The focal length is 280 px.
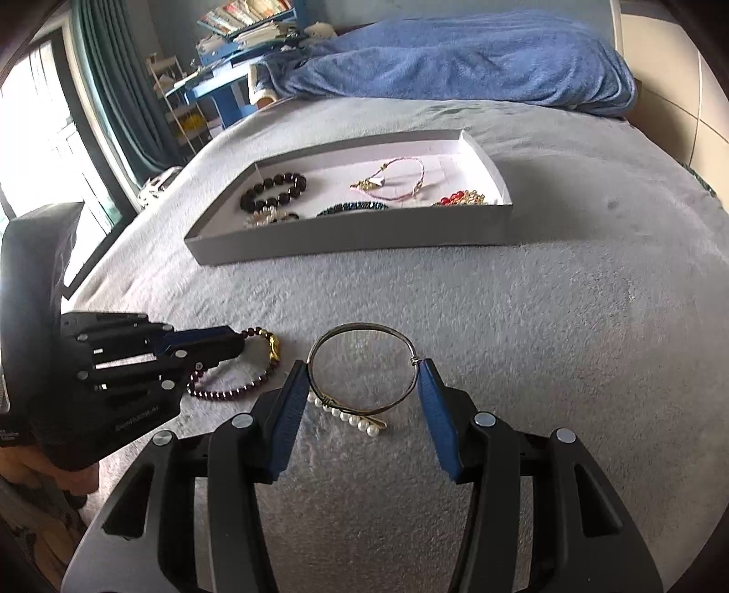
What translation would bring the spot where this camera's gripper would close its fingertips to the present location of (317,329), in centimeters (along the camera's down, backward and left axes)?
(-1.7, -5.3, 2.9)

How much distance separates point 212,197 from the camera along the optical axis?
391mm

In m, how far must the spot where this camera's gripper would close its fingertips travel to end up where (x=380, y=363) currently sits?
0.031

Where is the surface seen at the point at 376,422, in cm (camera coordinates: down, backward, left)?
(6.3, -13.4, -0.8)

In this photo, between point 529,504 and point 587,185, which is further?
point 587,185

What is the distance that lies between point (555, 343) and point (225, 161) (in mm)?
644

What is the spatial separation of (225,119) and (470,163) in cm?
193.2

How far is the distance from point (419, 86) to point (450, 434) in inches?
37.71

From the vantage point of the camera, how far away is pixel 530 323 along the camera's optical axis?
153 mm

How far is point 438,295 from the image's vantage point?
182mm

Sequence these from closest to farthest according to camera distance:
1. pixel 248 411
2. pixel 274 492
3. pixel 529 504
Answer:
pixel 529 504 → pixel 274 492 → pixel 248 411

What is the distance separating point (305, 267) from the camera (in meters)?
0.225

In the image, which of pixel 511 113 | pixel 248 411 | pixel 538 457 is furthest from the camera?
pixel 511 113

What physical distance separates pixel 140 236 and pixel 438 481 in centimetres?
52.1

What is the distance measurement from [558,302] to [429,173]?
20.5 cm

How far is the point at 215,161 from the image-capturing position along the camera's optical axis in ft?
1.720

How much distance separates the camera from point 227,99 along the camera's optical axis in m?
1.427

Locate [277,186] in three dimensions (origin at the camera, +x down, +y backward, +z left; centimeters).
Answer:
(-15.2, -34.7, 11.3)

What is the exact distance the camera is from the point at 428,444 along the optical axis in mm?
122

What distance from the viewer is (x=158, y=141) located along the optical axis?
1.396 m

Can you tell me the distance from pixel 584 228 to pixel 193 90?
1.959 metres

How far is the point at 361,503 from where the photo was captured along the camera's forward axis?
0.354ft

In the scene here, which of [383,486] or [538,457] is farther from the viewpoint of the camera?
[383,486]

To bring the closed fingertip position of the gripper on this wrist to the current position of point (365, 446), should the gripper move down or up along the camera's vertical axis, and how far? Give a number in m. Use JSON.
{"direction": "down", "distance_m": 0.037}

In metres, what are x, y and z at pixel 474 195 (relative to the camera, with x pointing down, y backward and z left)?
(-0.089, -0.216, -0.097)

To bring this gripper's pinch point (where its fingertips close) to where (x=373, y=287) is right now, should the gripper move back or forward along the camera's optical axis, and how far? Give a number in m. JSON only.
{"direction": "forward", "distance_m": 0.068}

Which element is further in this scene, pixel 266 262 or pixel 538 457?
pixel 266 262
